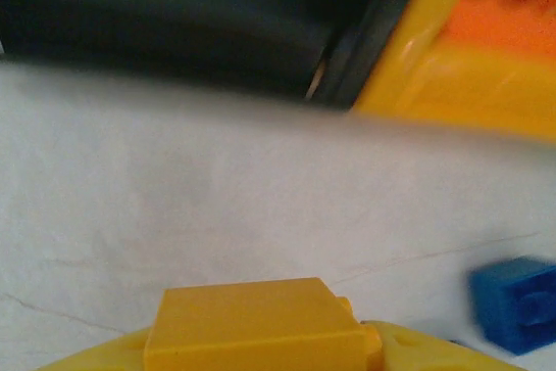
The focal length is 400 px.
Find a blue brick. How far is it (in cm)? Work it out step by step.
Position in the image: (521, 304)
Edge pixels: (512, 258), (525, 353)
Apparent size = sqrt((525 - 512)^2 + (353 - 258)^2) = 96 px
Actual size: about 3.9 cm
Distance from the camera = focal length * actual size / apparent size = 400 * 3.9 / 96 = 16.2 cm
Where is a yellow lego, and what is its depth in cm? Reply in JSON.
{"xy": [256, 351], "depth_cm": 6.5}
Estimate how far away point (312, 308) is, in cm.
7.9
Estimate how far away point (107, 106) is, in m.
0.144
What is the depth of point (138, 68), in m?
0.115
